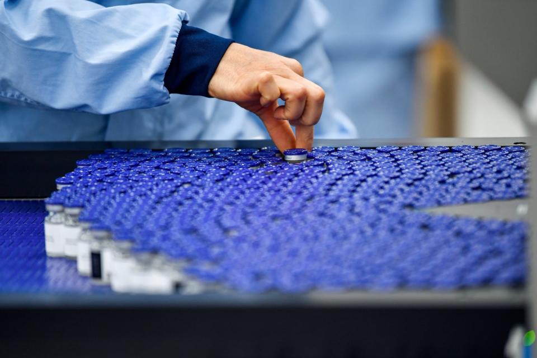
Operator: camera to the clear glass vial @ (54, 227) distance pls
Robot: 641 mm
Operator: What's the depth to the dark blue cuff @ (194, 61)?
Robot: 771 mm
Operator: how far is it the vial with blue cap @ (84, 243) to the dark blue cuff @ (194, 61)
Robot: 212 mm
